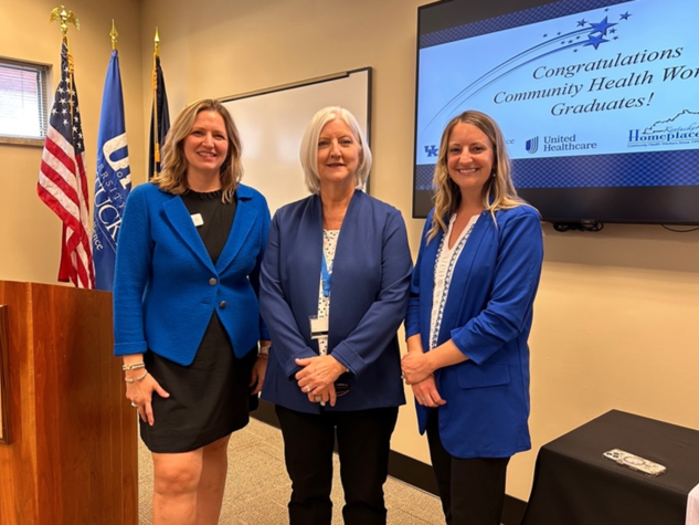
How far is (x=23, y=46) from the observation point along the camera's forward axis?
13.2 feet

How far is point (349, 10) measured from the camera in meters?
3.06

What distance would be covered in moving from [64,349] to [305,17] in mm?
2415

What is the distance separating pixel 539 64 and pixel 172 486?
202 centimetres

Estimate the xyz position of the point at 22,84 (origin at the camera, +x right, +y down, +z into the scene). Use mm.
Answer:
(-2362, -1284, 4092)

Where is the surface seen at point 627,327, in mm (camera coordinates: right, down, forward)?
(1051, 246, 2136)

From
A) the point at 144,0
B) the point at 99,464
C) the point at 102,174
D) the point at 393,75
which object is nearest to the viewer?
the point at 99,464

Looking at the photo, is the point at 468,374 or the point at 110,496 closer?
the point at 468,374

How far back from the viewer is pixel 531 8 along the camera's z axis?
7.33 ft

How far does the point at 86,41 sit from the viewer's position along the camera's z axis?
4.29 m

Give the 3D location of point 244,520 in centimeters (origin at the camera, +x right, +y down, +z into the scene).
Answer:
(-47, 115, 254)

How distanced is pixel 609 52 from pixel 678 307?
37.3 inches

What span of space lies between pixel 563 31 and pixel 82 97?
3.59m

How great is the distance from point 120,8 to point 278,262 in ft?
12.3

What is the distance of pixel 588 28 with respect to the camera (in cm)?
208

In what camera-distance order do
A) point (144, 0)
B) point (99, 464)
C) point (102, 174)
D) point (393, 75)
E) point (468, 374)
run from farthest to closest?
point (144, 0)
point (102, 174)
point (393, 75)
point (99, 464)
point (468, 374)

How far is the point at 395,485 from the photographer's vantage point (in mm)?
2908

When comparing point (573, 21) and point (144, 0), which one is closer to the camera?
point (573, 21)

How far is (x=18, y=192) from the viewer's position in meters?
4.02

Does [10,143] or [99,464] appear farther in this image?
[10,143]

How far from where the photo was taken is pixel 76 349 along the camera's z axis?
179 cm

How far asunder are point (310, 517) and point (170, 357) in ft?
2.15

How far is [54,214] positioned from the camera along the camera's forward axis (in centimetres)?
421
